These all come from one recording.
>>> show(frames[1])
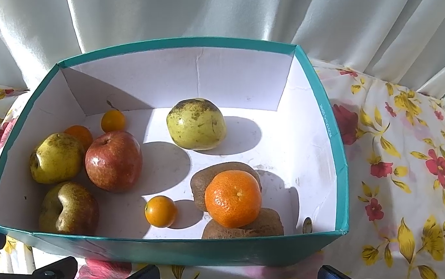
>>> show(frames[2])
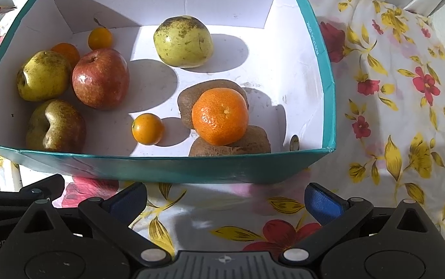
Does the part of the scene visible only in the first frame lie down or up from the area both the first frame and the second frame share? up
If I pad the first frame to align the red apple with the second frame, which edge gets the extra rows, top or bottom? bottom
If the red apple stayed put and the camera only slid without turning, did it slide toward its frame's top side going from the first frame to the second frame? no
